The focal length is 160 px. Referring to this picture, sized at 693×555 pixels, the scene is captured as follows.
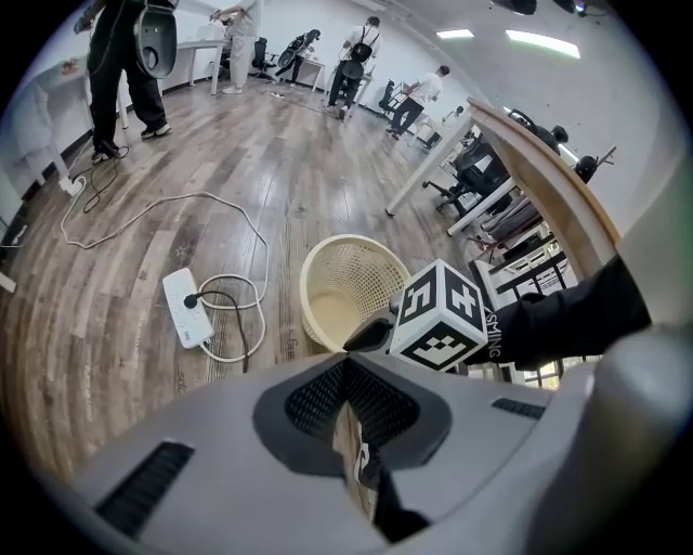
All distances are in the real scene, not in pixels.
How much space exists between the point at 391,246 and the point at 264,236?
603mm

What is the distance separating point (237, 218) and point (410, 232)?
3.108 feet

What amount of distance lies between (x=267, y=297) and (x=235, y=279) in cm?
12.0

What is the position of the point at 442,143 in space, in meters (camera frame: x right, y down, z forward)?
(0.454, -0.622, 0.580)

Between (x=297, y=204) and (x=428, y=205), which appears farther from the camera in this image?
(x=428, y=205)

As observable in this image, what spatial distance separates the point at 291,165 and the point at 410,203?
933mm

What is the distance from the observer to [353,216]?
814 millimetres

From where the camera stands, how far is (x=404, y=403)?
6.0cm

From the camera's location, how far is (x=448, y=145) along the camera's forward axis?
56.4 cm

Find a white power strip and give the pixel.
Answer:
(184, 311)

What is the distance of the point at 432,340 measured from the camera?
121 millimetres

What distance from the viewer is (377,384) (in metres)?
0.077

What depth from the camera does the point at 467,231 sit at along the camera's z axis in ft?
5.289

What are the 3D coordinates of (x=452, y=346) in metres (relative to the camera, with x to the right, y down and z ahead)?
(0.090, 0.061, 0.119)

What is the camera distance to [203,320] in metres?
0.345

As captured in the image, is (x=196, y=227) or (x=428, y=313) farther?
(x=196, y=227)

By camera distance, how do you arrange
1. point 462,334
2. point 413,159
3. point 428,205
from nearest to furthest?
point 462,334 → point 428,205 → point 413,159

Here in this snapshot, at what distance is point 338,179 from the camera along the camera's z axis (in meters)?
0.930
